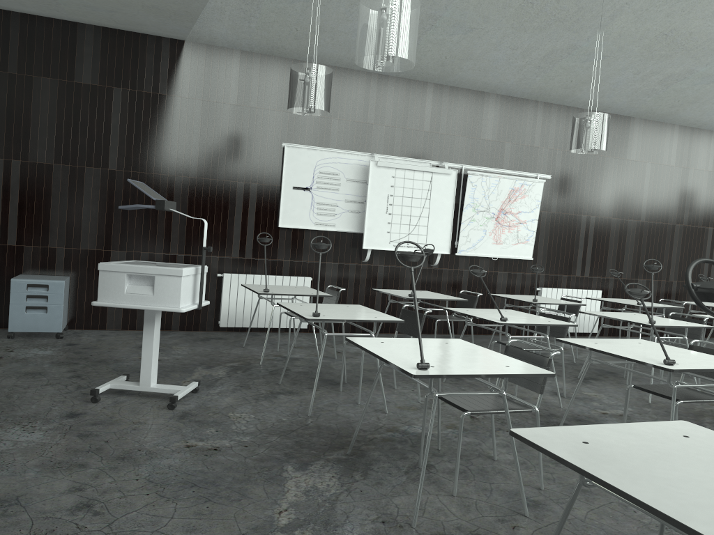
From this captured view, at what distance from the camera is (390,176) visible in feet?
24.8

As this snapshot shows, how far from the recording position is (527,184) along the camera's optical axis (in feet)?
27.3

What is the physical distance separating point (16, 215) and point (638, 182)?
26.9ft

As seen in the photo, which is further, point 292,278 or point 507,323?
point 292,278

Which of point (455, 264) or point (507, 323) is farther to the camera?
point (455, 264)

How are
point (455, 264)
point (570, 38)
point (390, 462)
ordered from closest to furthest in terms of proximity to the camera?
1. point (390, 462)
2. point (570, 38)
3. point (455, 264)

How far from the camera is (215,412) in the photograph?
402 cm

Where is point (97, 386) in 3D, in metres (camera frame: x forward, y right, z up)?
(4.47, -1.87, -0.86)

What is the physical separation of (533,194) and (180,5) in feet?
17.1

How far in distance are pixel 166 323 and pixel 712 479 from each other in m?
6.25

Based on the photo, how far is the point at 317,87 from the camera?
5147mm

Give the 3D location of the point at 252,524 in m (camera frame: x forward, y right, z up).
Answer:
(2.54, -0.43, -1.06)

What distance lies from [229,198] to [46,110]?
208 cm

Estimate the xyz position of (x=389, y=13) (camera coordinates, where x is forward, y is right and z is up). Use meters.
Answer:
(3.56, 0.19, 1.46)

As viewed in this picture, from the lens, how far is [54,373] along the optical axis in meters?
4.76

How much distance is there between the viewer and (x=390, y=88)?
7.76 meters

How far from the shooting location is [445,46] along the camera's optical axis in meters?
7.17

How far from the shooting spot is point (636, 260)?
9248 millimetres

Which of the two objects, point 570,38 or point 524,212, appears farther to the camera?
point 524,212

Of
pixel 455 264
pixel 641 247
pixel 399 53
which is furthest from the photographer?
pixel 641 247

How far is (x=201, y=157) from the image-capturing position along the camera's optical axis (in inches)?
276

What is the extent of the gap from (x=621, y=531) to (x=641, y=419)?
6.87ft

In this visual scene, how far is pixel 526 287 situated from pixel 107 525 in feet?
23.2
